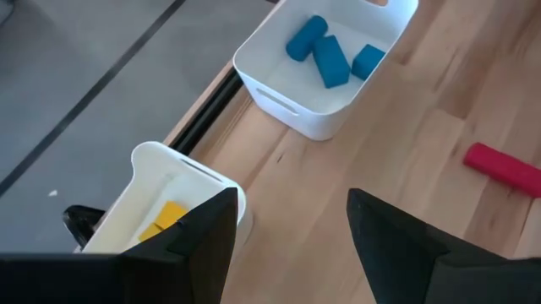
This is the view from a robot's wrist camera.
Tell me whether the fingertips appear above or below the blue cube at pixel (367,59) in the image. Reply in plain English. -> In the image, the fingertips are below the blue cube at pixel (367,59).
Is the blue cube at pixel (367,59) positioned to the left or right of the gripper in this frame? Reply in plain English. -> The side of the gripper that the blue cube at pixel (367,59) is on is the right.
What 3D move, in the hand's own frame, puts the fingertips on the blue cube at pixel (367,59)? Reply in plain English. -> In the end effector's own frame, reaching the blue cube at pixel (367,59) takes a move of 10.9 cm right, 5.1 cm up and 27.0 cm forward.
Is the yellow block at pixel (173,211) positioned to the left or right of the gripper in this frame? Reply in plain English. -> The side of the gripper that the yellow block at pixel (173,211) is on is the left.
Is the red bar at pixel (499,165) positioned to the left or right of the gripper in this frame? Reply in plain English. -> The side of the gripper that the red bar at pixel (499,165) is on is the right.
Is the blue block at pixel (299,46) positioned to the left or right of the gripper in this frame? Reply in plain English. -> The side of the gripper that the blue block at pixel (299,46) is on is the right.
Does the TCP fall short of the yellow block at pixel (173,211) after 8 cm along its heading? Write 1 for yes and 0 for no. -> 1
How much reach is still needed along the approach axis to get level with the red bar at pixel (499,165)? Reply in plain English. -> Measured along the approach axis, the fingertips are short of the red bar at pixel (499,165) by 17.2 cm.
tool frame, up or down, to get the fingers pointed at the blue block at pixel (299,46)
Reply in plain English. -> For pointing at the blue block at pixel (299,46), the required vertical shift in the tool frame is up.
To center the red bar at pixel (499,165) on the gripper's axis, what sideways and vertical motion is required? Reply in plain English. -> To center the red bar at pixel (499,165) on the tool axis, the gripper moves 23.1 cm right and 5.4 cm down.
